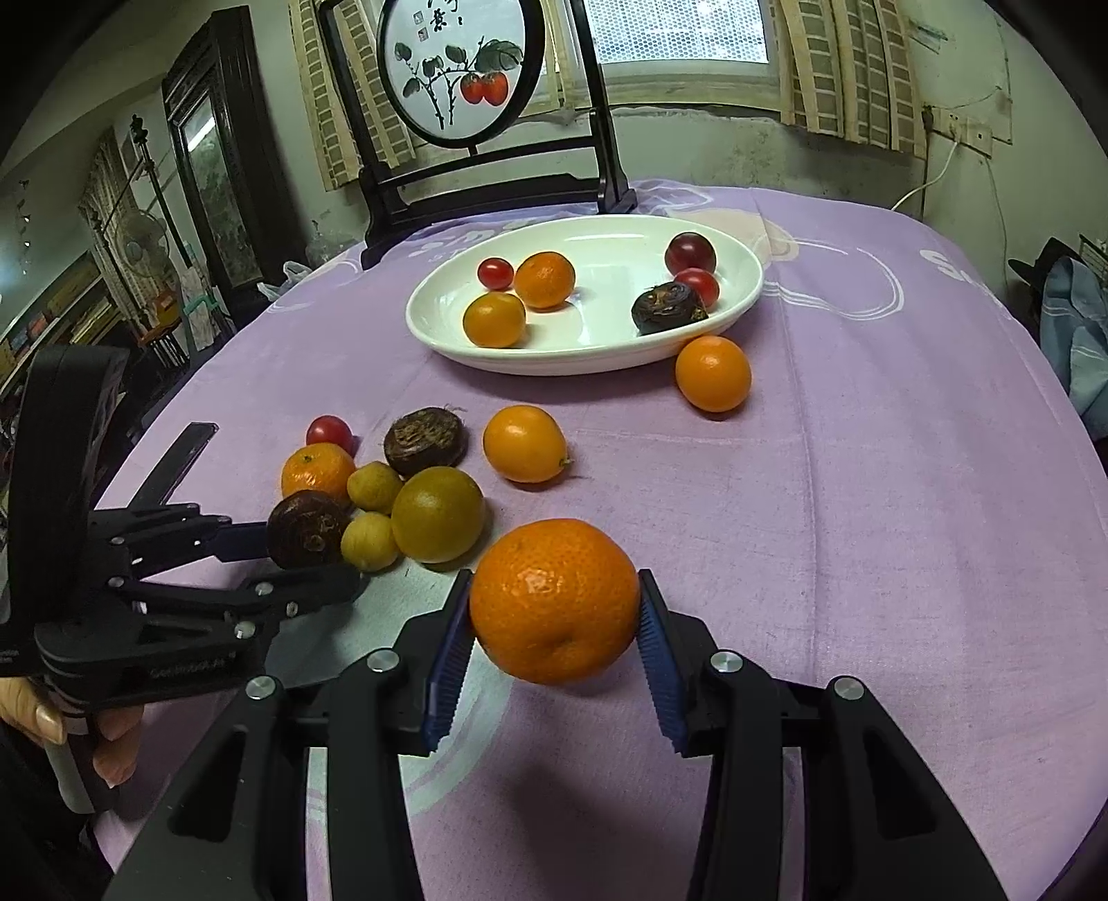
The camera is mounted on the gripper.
To move the large orange seen at x=320, y=467 onto the spot of the orange fruit seen at x=555, y=589 by the shortest path, which way does it go in the image, left or right? right
Looking at this photo, which side of the large orange seen at x=320, y=467 holds the red tomato seen at x=698, y=279, right or left? right
Towing the red tomato seen at x=698, y=279 and the orange fruit seen at x=555, y=589 away from the lens together, is the red tomato seen at x=698, y=279 the trailing one? no
